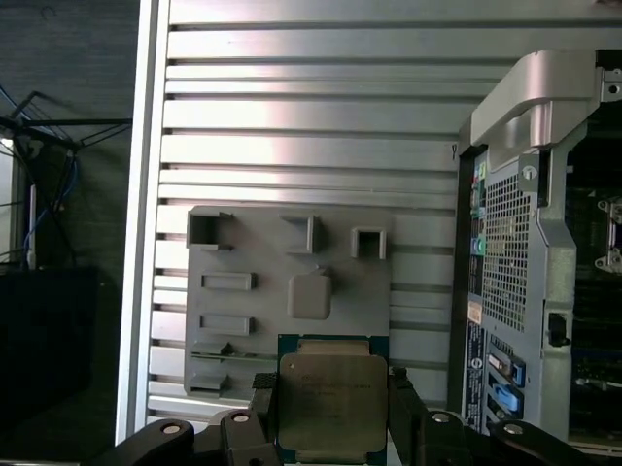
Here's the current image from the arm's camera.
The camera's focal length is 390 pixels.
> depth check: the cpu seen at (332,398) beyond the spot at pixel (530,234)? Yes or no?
No
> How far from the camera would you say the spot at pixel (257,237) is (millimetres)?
415 millimetres
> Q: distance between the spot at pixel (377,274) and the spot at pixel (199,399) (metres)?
0.240 metres
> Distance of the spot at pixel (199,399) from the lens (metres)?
0.424 metres
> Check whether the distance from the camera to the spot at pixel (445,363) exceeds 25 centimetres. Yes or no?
Yes
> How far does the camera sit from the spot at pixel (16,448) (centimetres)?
137.3 centimetres
